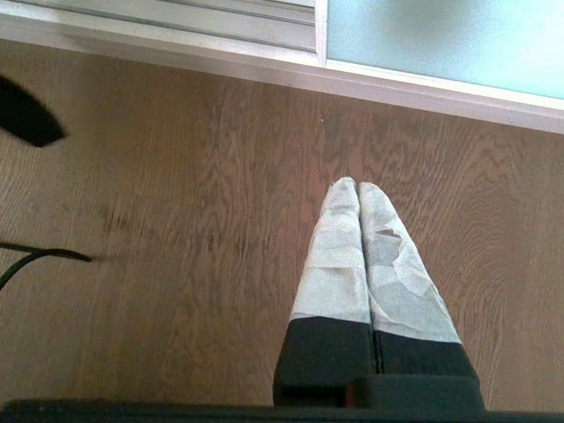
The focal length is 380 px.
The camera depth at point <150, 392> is 59 cm.
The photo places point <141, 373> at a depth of 59 cm.
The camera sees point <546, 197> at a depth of 55 cm.
